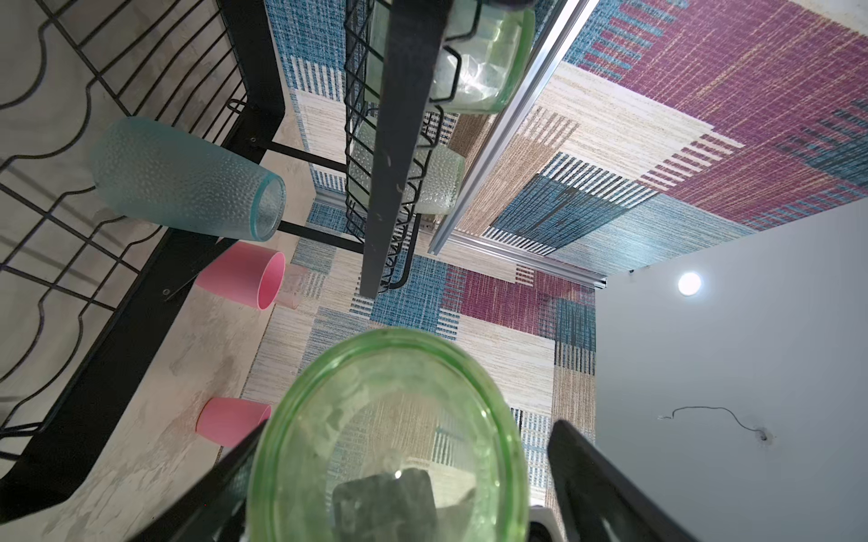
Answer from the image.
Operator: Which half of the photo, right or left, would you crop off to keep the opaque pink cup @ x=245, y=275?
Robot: right
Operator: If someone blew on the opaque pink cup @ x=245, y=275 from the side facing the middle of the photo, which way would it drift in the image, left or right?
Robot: left
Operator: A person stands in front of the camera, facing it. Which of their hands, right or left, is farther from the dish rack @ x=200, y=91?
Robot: left
